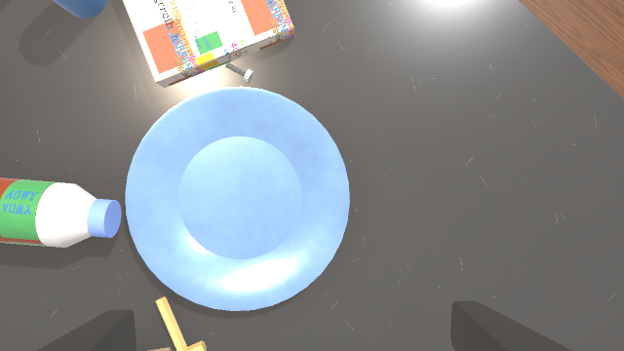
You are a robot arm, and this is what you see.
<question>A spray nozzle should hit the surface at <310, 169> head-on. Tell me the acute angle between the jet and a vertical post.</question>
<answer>21°</answer>
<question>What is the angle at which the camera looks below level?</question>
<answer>89°</answer>
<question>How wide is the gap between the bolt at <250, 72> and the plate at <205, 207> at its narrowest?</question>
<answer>9 mm</answer>
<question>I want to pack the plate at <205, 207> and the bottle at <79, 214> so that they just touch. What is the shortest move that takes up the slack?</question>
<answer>5 mm</answer>
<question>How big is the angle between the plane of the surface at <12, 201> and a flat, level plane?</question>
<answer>23°</answer>
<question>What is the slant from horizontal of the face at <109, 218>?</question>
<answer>90°</answer>
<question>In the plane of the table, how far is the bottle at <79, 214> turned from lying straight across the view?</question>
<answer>5°</answer>
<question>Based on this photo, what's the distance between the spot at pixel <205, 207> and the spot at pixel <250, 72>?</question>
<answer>119 mm</answer>
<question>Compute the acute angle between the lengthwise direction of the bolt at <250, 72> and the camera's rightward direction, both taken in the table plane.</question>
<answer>28°</answer>
